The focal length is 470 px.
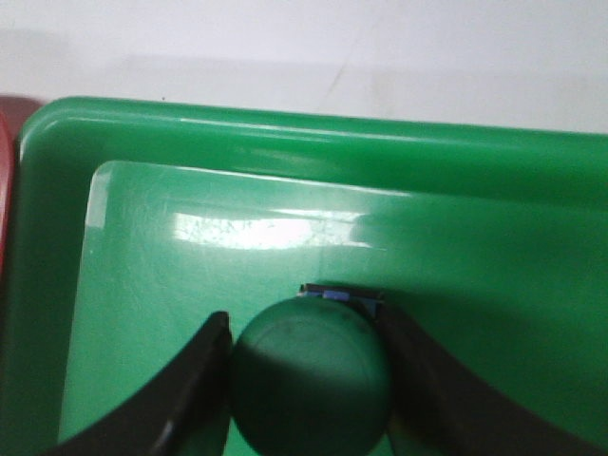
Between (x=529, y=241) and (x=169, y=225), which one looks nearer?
(x=529, y=241)

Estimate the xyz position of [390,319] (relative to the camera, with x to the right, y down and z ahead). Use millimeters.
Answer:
(20, 23, 104)

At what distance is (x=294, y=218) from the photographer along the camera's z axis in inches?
7.51

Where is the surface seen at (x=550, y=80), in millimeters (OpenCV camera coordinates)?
(91, -50, 172)

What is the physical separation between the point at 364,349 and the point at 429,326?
8.6cm

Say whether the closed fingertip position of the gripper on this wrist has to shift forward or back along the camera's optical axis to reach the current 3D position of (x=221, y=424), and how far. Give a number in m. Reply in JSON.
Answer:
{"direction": "back", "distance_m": 0.020}

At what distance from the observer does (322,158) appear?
172mm

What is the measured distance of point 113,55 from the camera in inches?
8.22

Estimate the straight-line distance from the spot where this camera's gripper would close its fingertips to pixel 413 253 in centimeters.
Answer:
7.9

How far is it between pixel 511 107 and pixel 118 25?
16.9 cm

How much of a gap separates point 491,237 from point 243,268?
0.098 m

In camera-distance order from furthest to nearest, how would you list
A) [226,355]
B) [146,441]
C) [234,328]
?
[234,328] → [226,355] → [146,441]

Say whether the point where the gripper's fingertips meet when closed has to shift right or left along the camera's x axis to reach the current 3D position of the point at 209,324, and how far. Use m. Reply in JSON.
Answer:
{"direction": "left", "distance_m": 0.023}

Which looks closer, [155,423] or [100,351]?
[155,423]

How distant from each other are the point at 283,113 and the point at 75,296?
124mm

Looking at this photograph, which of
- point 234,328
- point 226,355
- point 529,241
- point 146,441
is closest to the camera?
point 146,441

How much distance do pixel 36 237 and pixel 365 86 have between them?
0.479ft

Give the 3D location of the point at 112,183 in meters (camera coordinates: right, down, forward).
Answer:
(-0.083, -0.015, 0.207)

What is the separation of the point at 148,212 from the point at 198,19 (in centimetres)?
8.6

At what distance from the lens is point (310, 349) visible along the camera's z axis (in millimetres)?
103

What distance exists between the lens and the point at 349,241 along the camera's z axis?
0.186 m

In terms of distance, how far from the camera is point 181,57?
202 mm

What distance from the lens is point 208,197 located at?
0.652 ft

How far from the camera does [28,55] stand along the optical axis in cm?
21.7

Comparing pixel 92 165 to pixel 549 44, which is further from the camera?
pixel 92 165

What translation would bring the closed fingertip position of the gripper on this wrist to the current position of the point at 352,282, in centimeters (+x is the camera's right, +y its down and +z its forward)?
(1.8, -0.6, 6.9)

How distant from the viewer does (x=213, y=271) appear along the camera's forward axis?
19.7cm
